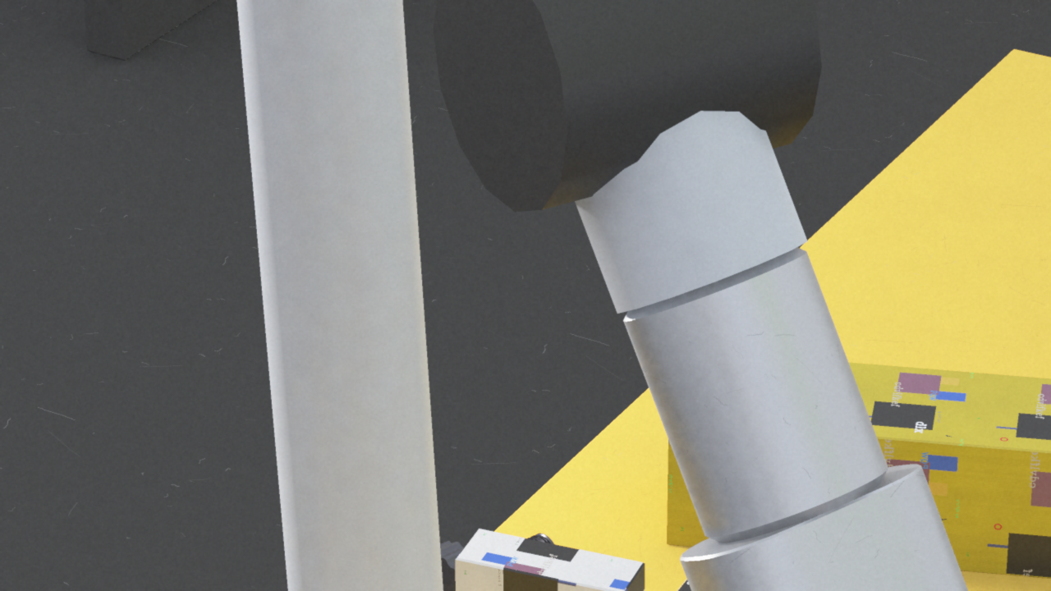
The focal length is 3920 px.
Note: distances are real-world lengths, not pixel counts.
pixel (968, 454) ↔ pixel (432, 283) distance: 1.93 m.
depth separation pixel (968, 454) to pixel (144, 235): 2.00 m.
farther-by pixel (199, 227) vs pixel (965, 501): 2.00 m.
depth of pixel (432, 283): 3.80 m.
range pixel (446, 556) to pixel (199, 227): 2.08 m.
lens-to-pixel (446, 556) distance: 1.86 m.
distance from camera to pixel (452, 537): 3.40 m.
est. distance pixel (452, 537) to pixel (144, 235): 0.65 m.
